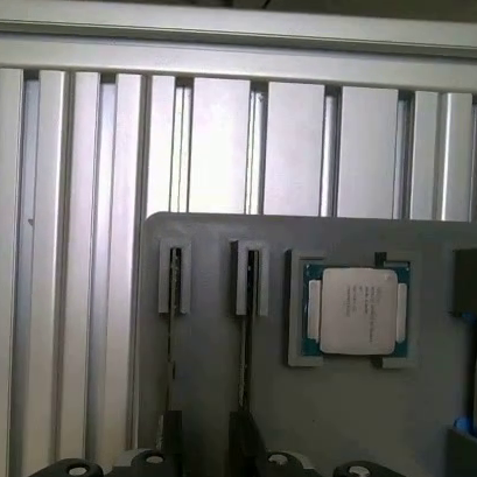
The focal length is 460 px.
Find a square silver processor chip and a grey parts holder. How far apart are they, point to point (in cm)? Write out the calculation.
Square silver processor chip: pixel (360, 296), depth ≈ 22.2 cm
Grey parts holder: pixel (350, 408), depth ≈ 23.7 cm
Gap in the image plane ≈ 5.8 cm
Depth gap = 23.7 − 22.2 = 1.5 cm
Distance = √(gap in the image plane² + depth gap²) = √(5.8² + 1.5²) = 6.0 cm
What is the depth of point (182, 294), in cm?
21.2
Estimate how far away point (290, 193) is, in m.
0.24
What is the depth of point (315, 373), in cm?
23.6
